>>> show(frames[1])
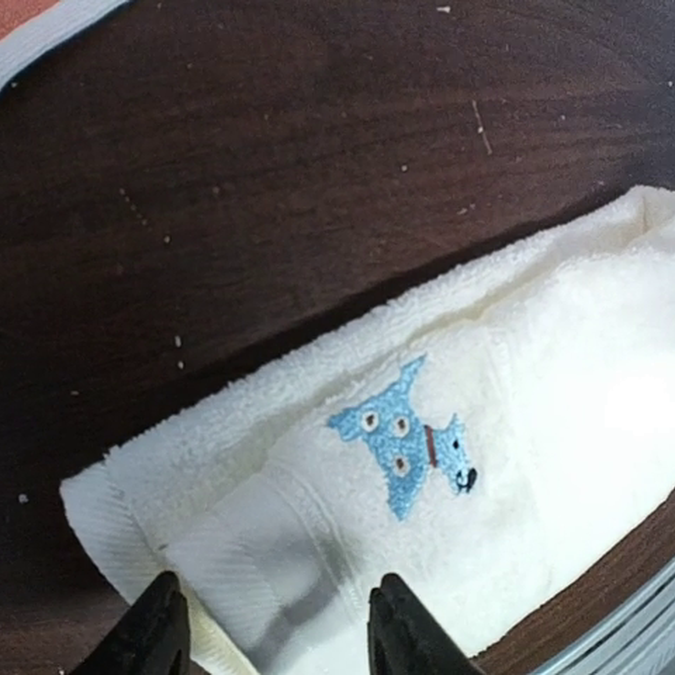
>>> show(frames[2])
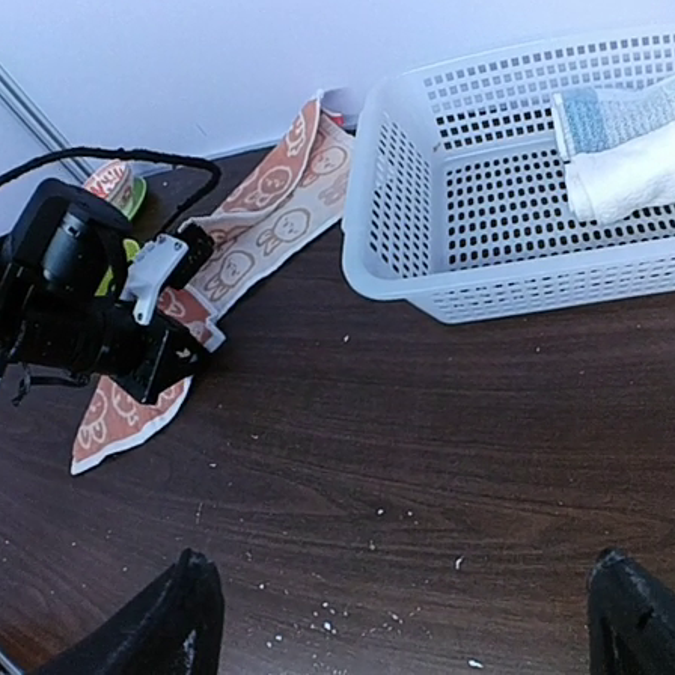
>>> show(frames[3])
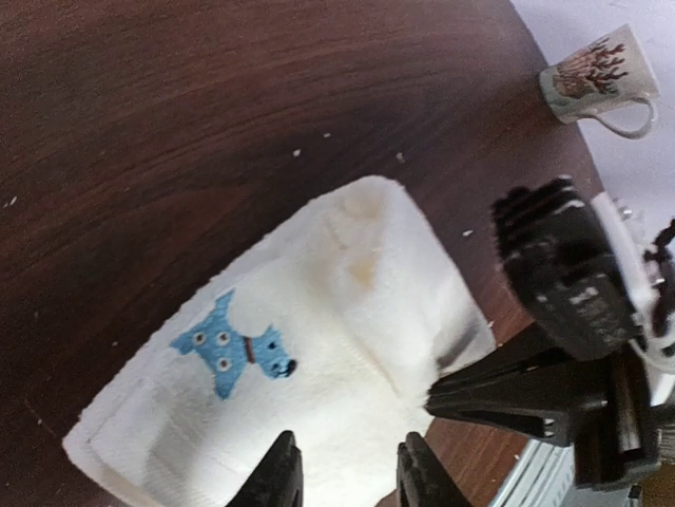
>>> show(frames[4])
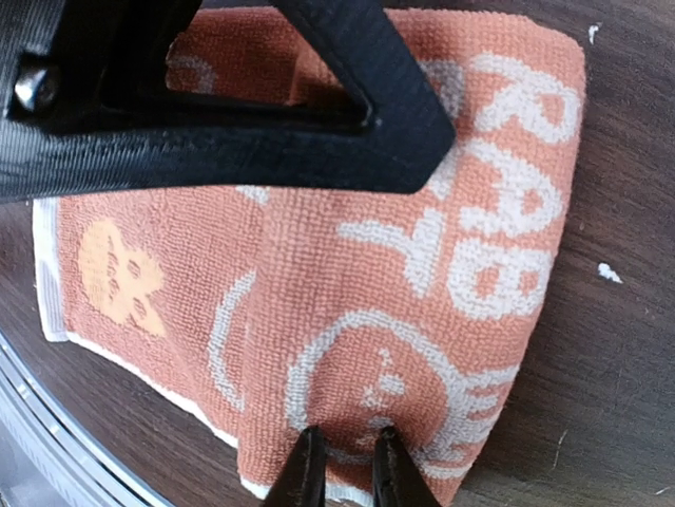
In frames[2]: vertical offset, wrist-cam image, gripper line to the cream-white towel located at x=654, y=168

5.0 centimetres up.

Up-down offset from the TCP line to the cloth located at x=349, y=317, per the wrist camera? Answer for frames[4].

4.3 centimetres up.

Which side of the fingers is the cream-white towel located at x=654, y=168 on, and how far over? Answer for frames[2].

19.0 centimetres to the right.

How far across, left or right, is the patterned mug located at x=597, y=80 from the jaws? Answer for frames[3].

27.3 centimetres to the right.

